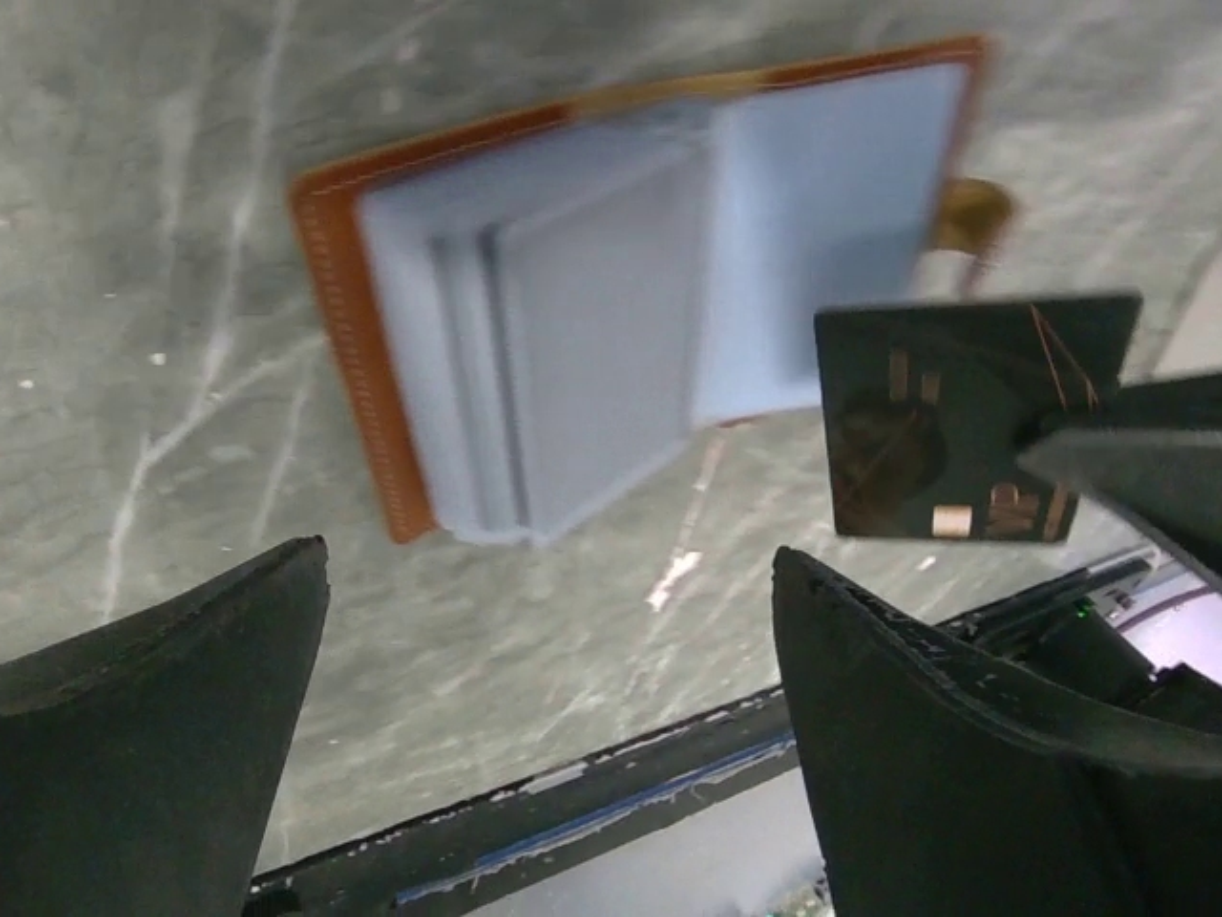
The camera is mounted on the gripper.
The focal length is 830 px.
wondering how long the card holder at 579,256 is
Answer:
0.172 m
Not the pixel distance, the real one: how far is the dark card at 944,377 from the card holder at 579,256?
Answer:
0.078 m
